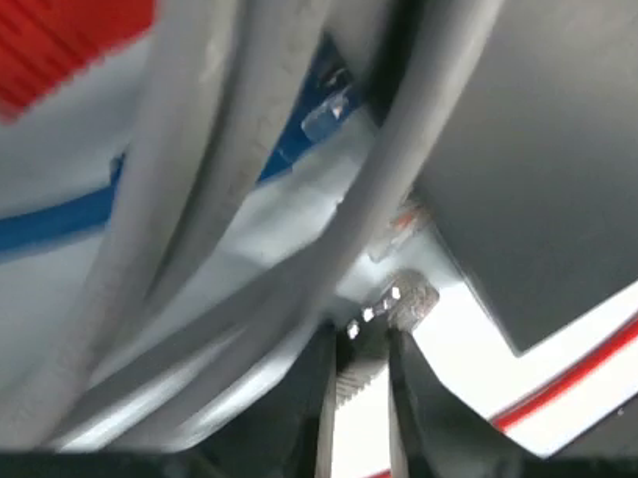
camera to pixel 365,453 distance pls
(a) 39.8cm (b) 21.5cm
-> b
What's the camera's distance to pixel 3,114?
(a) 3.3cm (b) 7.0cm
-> b
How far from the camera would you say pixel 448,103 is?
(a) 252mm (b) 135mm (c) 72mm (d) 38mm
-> c
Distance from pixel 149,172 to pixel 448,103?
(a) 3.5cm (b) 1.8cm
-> a
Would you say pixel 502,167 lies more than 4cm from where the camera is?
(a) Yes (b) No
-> a
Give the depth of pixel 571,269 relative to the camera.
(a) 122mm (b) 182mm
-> a
